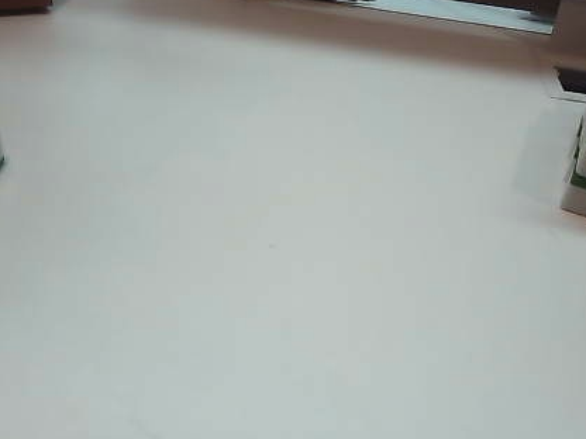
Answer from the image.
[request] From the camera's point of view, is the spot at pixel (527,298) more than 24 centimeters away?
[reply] yep
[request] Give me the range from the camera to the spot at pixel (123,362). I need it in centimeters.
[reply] 25.7 centimeters
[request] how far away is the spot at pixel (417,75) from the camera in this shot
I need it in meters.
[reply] 0.528 meters
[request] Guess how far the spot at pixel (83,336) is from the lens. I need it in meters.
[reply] 0.266 meters
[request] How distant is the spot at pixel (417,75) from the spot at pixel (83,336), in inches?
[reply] 14.3 inches
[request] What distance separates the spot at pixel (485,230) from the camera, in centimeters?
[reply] 35.8 centimeters
